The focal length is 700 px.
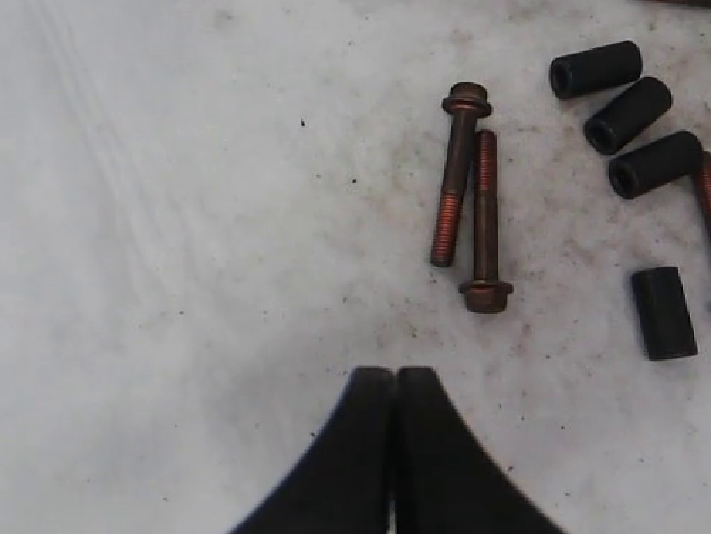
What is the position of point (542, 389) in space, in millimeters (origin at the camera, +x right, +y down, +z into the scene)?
(70, 46, 263)

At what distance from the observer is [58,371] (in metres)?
0.25

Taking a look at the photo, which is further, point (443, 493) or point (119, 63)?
point (119, 63)

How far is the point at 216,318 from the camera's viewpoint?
259 mm

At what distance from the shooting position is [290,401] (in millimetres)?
256

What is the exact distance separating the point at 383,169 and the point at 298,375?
0.281 feet

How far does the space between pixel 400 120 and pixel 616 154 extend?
9.1cm

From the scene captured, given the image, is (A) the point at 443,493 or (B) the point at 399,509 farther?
(B) the point at 399,509

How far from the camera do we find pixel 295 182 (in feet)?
0.89

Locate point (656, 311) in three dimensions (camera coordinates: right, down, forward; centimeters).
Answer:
(11.1, 1.6, 25.8)

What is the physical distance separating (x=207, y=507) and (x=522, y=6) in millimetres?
235

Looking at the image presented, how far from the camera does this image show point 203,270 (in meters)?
0.26

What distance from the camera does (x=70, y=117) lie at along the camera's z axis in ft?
0.88

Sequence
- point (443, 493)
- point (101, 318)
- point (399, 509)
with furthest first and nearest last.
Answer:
point (101, 318)
point (399, 509)
point (443, 493)

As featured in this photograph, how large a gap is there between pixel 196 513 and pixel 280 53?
0.574 ft

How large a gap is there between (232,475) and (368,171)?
0.399ft

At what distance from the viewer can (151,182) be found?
0.27 meters

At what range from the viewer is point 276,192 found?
27.0 cm

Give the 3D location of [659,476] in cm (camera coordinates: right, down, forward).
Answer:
(11.1, 7.6, 26.1)

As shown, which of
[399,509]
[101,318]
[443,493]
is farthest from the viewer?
[101,318]

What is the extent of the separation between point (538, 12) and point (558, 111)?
0.155 ft

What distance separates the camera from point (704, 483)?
262 mm
